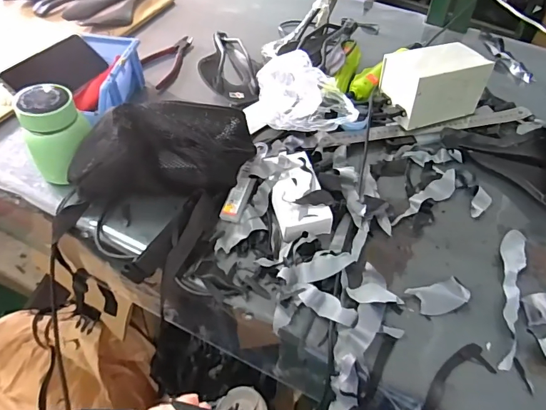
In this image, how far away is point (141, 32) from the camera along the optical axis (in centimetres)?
83.2

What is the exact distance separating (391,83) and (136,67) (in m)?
0.425

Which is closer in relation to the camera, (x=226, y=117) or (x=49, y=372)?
(x=226, y=117)

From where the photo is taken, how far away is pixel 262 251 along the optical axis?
0.523 metres

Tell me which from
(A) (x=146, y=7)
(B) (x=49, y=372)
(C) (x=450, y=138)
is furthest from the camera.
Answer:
(B) (x=49, y=372)

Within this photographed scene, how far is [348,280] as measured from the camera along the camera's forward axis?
50.3 cm

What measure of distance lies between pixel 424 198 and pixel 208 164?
299mm

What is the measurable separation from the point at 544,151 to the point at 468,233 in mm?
228

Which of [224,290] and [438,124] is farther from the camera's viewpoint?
[438,124]

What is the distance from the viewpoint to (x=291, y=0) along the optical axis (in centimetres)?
96.3

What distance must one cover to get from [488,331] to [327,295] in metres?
0.185

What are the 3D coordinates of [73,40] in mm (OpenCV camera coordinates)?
(-325, -271, 679)

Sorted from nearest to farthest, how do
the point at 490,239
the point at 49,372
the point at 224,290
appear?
the point at 224,290 → the point at 490,239 → the point at 49,372

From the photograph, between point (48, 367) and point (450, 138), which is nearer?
point (450, 138)

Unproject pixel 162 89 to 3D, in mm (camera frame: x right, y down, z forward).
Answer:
(-195, -208, 738)

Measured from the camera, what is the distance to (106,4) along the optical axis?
0.869 meters

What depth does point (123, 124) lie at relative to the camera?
53.0 cm

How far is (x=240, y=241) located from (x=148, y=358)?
663 millimetres

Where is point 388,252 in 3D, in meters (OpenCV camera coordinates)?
(0.149, 0.059, 0.529)

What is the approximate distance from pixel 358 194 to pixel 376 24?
51.1cm

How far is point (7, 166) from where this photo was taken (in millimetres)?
616

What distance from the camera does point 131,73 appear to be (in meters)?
0.689

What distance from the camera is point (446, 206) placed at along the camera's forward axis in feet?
1.887
